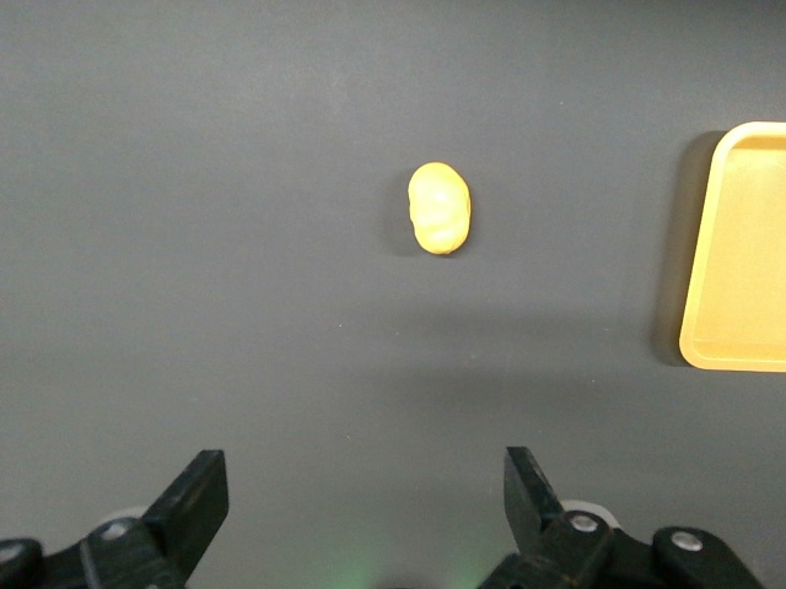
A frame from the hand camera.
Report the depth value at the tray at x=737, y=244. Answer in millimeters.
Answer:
around 519 mm
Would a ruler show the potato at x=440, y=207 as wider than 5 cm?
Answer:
yes
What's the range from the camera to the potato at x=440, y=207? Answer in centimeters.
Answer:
around 47.1 cm
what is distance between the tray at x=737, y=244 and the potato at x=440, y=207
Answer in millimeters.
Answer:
around 337 mm
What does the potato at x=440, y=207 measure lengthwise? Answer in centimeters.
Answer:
around 9.3 cm
